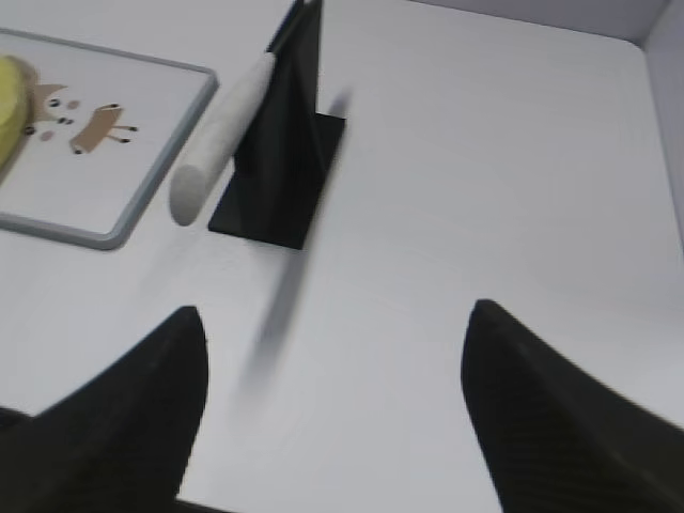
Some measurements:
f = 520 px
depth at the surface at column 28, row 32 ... 53.5 centimeters
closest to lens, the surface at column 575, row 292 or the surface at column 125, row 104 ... the surface at column 575, row 292
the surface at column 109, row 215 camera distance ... 40.8 centimeters
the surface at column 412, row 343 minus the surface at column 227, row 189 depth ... -6.6 centimeters
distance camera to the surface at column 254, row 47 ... 54.9 centimeters
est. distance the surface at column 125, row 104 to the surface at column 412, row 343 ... 33.6 centimeters
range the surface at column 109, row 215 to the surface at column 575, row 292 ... 36.1 centimeters
